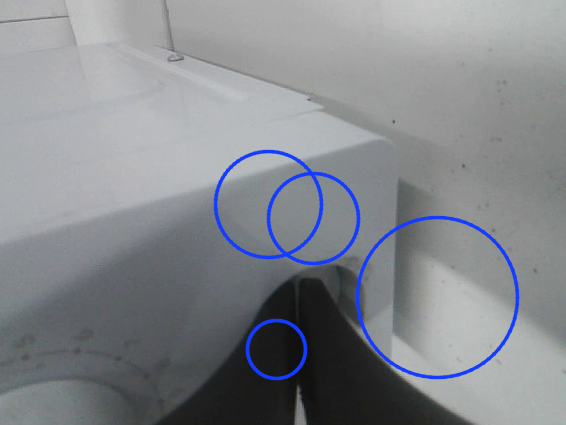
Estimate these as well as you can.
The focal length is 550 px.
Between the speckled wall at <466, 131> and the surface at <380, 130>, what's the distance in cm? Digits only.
3.3
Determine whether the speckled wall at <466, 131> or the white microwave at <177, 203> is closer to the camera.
white microwave
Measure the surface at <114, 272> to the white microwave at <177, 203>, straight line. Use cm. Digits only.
1.6
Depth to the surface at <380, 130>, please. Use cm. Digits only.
15.3
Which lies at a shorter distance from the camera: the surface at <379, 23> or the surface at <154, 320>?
surface at <154, 320>
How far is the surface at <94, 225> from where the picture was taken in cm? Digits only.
9.1
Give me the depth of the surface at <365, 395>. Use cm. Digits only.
7.5
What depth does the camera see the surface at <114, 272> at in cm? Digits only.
9.4
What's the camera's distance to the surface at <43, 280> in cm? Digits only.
8.9
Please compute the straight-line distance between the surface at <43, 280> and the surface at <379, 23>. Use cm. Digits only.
10.1
